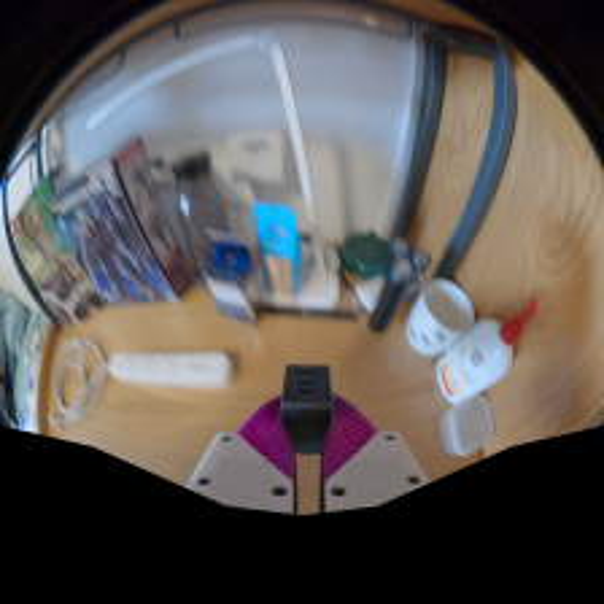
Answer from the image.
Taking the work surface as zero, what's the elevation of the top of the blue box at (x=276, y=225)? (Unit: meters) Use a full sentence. The top of the blue box at (x=276, y=225) is 0.181 m above the work surface.
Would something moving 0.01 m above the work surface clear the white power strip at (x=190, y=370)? no
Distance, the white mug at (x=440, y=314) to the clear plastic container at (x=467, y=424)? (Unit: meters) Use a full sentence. The clear plastic container at (x=467, y=424) lies at a distance from the white mug at (x=440, y=314) of about 0.179 m.
